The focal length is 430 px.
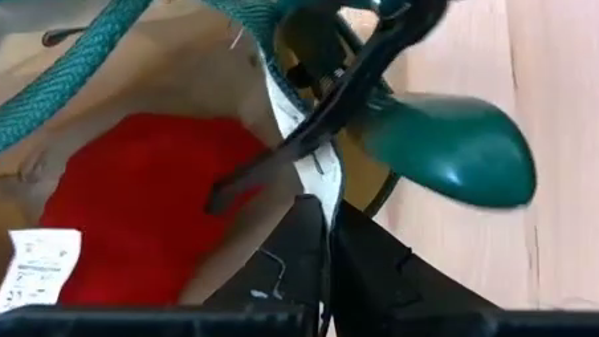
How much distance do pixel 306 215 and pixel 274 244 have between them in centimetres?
1.5

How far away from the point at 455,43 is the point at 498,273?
137 millimetres

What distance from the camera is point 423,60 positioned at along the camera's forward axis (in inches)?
9.35

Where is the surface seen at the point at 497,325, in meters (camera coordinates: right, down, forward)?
(0.016, 0.013, 0.036)

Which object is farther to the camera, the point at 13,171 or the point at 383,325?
the point at 13,171

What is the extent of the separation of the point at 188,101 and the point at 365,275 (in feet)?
0.58

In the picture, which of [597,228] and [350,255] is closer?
[350,255]

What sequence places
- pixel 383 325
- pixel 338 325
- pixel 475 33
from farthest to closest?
pixel 475 33 > pixel 338 325 > pixel 383 325

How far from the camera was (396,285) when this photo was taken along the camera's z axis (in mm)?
64

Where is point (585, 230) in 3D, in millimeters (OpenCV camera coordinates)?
(165, 35, 255)

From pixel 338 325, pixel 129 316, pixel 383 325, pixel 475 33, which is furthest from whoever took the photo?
pixel 475 33

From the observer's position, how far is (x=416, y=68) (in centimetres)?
23.8

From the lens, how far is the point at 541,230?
0.839ft

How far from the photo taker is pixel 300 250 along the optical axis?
0.07 m

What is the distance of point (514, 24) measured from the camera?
0.767 feet

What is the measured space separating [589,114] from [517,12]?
0.07 meters

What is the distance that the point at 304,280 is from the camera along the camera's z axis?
66mm

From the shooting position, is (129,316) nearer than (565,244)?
Yes

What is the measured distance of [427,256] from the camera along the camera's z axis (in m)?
0.26

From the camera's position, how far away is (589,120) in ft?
0.80

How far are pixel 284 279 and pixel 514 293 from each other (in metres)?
0.24

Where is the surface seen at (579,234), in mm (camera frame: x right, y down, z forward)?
(162, 38, 256)
